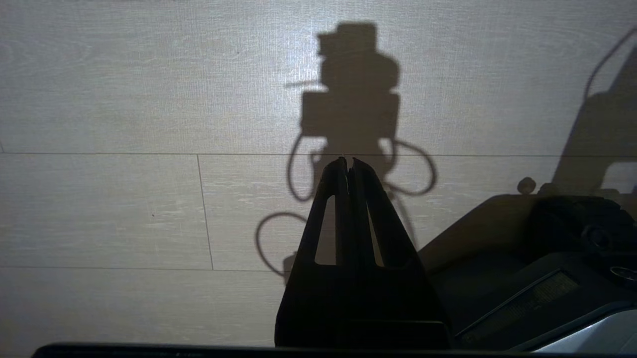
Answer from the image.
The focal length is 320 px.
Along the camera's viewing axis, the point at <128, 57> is 414 millimeters out.
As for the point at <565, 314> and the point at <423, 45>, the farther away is the point at <423, 45>.
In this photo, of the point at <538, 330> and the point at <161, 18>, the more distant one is the point at <161, 18>.
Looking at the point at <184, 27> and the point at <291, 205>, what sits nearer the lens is the point at <184, 27>.
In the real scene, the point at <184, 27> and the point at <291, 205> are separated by 273 millimeters, point to point.
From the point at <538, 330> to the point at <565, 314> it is 24 millimeters.
